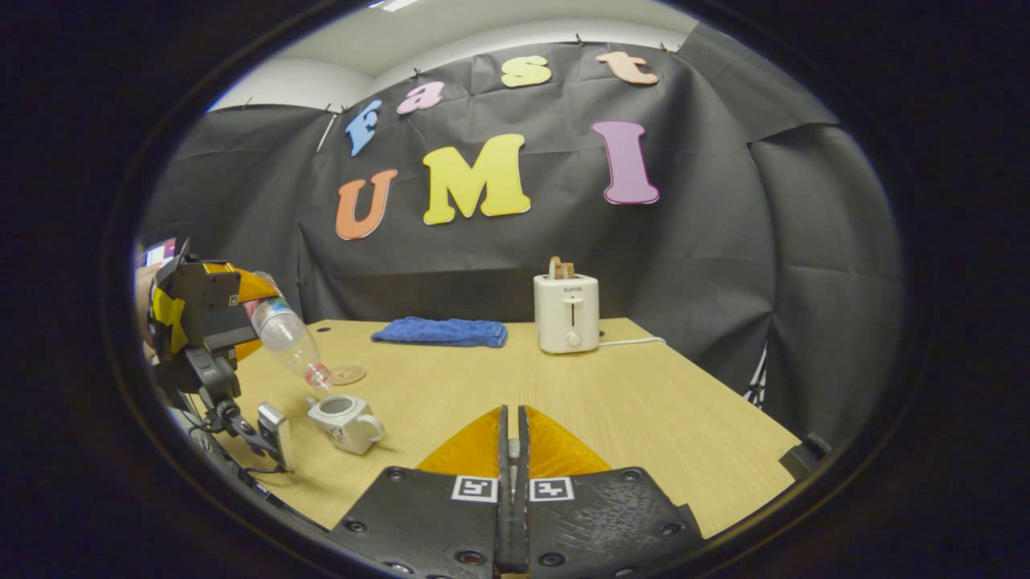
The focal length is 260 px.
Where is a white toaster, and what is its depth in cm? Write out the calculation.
Location: (566, 312)
Edges: (534, 314), (598, 313)
Size in pixels = sqrt((598 - 534)^2 + (314 - 313)^2) = 64 px
True size ≈ 12.9 cm
Depth = focal length * true size / size in pixels = 260 * 12.9 / 64 = 52.4 cm
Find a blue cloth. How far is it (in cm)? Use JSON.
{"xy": [413, 330], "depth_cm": 64.4}
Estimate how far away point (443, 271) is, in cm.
76.7
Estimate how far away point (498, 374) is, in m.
0.43
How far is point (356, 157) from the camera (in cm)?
82.2
